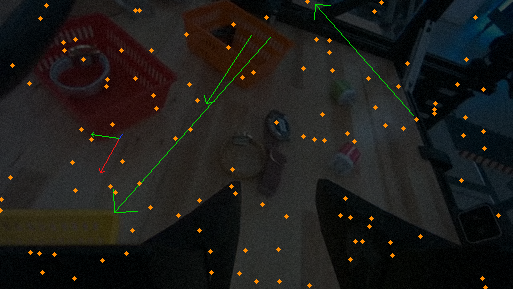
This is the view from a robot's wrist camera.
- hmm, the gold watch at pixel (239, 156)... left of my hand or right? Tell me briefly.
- Left, as far as I can tell.
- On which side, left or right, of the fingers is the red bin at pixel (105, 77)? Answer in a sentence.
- That's left.
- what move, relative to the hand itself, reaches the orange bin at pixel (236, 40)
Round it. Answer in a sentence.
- The move is 5 cm left, 8 cm up and 41 cm forward.
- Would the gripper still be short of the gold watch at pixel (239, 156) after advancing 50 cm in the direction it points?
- no
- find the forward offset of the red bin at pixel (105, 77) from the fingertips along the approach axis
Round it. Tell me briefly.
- Approx. 23 cm.
